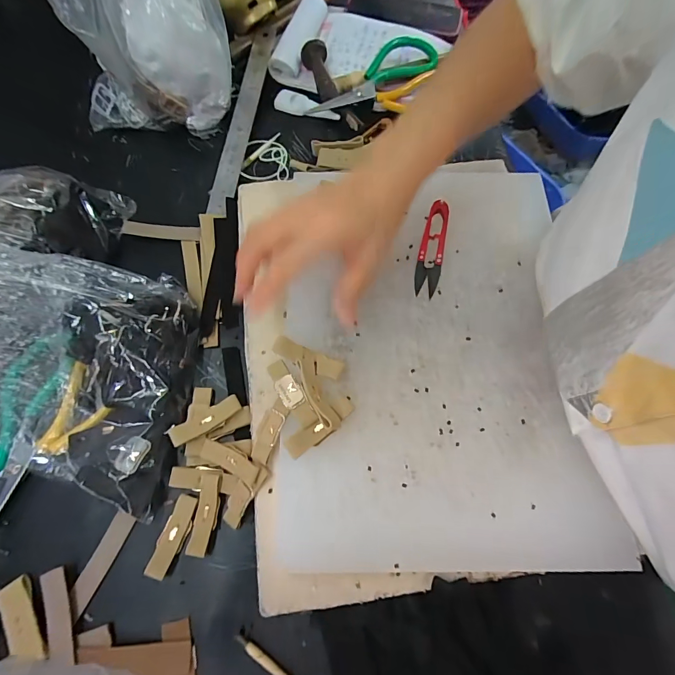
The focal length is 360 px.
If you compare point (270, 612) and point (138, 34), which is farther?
point (138, 34)

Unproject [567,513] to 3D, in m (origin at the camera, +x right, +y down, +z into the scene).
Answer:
(0.167, 0.128, 0.263)

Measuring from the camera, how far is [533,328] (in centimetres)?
31.6

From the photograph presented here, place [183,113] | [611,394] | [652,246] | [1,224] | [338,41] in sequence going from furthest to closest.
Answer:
[338,41] → [183,113] → [1,224] → [611,394] → [652,246]

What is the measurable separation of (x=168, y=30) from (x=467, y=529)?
526 mm

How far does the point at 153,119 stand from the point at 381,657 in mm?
588

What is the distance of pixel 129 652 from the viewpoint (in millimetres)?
258

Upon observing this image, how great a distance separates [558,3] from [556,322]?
208 mm

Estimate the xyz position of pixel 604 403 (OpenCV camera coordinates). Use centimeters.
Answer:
(17.2, 4.3, 23.2)

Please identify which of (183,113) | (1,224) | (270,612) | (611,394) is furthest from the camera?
(183,113)

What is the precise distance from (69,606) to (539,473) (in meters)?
0.37

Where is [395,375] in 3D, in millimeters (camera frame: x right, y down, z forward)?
(48, 32, 299)

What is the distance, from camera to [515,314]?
32.1 centimetres

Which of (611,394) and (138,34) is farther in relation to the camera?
(138,34)

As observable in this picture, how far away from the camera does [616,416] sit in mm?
226

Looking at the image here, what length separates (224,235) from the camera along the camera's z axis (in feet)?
1.32

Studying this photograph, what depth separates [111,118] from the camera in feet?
1.46

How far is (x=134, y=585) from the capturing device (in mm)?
284

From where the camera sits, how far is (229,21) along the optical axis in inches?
19.21

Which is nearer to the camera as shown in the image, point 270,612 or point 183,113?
point 270,612

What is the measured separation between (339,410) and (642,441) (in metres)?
0.19

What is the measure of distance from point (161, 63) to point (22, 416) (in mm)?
374

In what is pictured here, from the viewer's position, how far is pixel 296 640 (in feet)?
0.88
